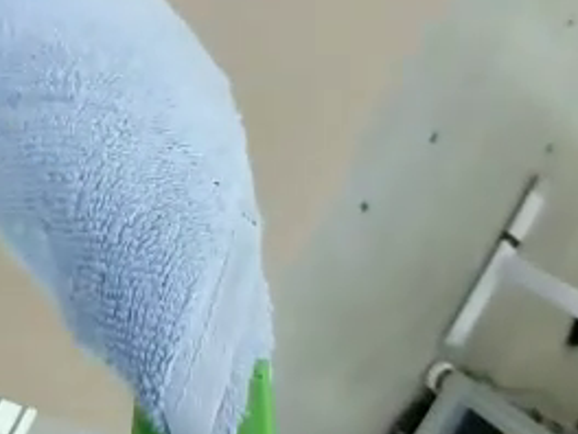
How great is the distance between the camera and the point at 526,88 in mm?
1997

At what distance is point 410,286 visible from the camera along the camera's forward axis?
78.83 inches

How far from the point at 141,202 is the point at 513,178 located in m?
2.038

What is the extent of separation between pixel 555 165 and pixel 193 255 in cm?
215.5

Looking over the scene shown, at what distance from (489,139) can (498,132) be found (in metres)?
0.033

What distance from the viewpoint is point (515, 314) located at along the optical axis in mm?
2239

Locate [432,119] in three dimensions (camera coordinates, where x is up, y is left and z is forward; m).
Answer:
(0.228, -0.343, 1.873)

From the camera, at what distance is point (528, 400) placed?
241.0cm

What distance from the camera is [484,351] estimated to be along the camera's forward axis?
2219mm

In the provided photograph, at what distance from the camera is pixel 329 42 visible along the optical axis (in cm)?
62.5

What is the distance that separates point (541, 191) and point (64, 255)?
83.97 inches

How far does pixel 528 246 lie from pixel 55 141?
2.174 m

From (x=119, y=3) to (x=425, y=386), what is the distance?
2103mm

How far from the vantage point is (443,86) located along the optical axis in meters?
1.861

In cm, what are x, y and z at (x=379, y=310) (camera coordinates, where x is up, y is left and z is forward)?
(-23.2, -22.8, 198.0)

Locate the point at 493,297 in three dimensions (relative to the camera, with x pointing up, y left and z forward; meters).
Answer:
(-0.224, -0.571, 2.173)

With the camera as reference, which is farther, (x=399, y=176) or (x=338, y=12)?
(x=399, y=176)

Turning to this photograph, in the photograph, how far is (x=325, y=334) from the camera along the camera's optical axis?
1915 mm

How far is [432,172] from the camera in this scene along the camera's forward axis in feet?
6.313
